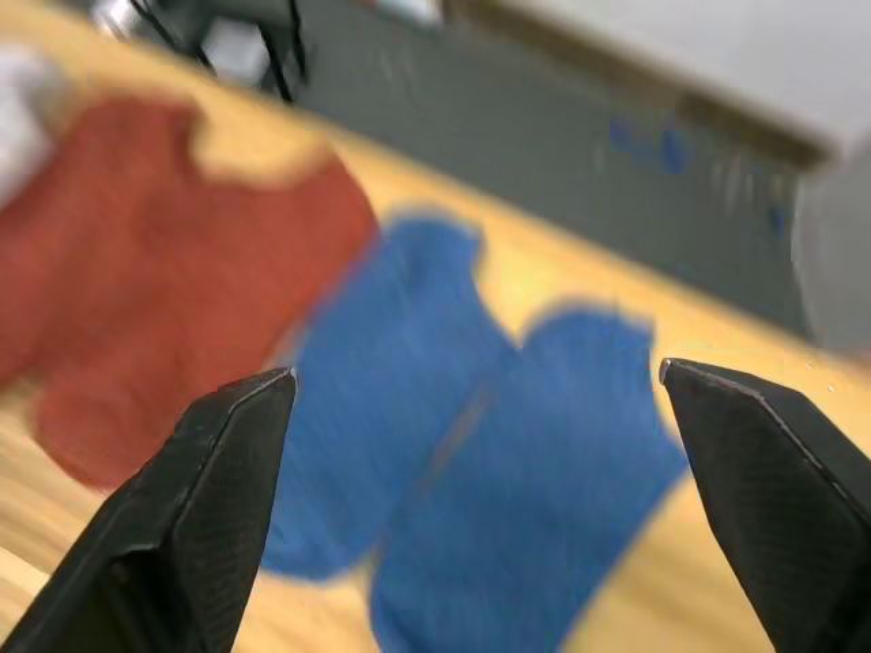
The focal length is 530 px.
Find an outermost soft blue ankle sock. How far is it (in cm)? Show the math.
Pixel: (504, 550)
Edges: (457, 452), (615, 560)
Apparent size = sqrt((615 - 457)**2 + (560 - 452)**2) = 191 px
Actual size ~ 7.8 cm
Depth = focal length * actual size / apparent size = 530 * 7.8 / 191 = 21.6 cm
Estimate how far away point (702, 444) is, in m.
0.089
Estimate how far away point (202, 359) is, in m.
0.230
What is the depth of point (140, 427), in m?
0.219
